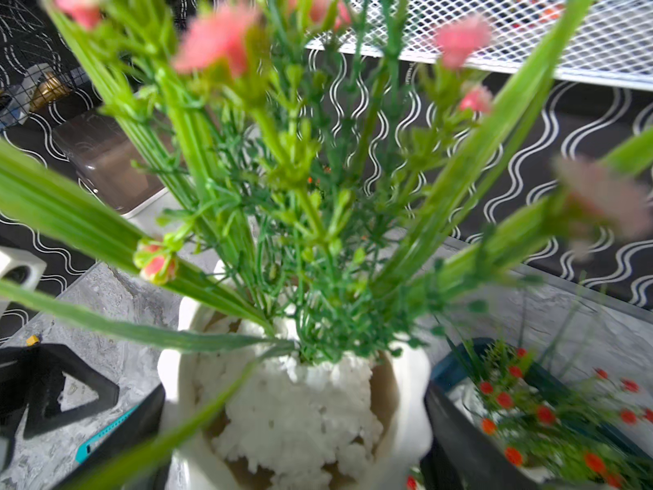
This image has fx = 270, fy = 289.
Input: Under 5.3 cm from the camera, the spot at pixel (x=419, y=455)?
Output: No
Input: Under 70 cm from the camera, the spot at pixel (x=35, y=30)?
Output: Yes
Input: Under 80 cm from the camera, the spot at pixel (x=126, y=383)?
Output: Yes
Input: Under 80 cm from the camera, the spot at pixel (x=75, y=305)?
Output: Yes
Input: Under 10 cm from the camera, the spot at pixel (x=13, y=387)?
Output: No
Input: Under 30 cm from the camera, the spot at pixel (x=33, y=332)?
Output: No
